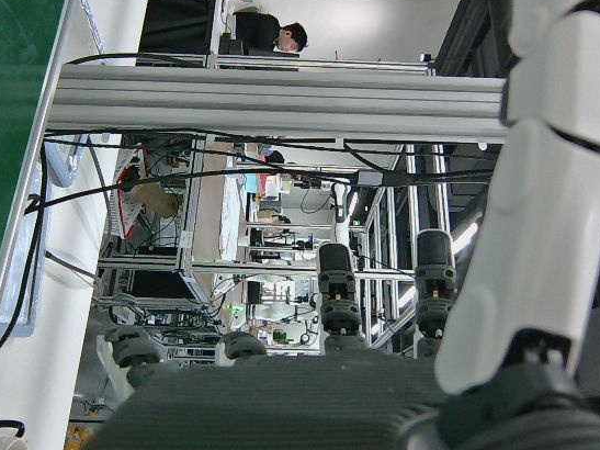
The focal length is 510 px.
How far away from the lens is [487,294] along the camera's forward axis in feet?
0.344

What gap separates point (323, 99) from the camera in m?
0.501

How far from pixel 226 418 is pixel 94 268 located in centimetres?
116.8

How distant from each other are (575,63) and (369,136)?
0.404 metres

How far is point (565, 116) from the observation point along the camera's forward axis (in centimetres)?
10.7

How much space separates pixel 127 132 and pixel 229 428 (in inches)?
18.32

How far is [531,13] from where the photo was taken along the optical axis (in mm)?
122

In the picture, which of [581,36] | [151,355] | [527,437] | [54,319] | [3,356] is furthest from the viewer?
[54,319]

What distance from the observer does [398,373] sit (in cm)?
11.6

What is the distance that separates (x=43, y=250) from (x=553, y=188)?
0.888 metres

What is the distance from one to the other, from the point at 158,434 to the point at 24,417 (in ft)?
3.046

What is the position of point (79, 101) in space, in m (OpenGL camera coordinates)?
(-0.217, 0.121, -0.495)

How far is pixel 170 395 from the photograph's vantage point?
0.348ft

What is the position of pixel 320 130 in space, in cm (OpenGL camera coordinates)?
(2.1, 9.4, -50.3)

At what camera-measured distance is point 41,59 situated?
32.9cm

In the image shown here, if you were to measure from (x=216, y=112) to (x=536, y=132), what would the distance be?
1.388ft

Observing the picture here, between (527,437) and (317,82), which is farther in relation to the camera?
(317,82)

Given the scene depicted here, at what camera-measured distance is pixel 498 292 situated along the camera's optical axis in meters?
0.103

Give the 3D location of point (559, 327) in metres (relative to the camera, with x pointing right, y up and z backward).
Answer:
(0.050, -0.020, -0.098)

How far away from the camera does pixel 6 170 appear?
0.964ft

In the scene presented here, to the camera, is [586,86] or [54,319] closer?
[586,86]

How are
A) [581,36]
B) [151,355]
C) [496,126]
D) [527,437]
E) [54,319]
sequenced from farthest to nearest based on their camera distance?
[54,319] > [496,126] > [151,355] > [581,36] > [527,437]

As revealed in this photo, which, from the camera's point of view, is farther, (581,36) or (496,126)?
(496,126)
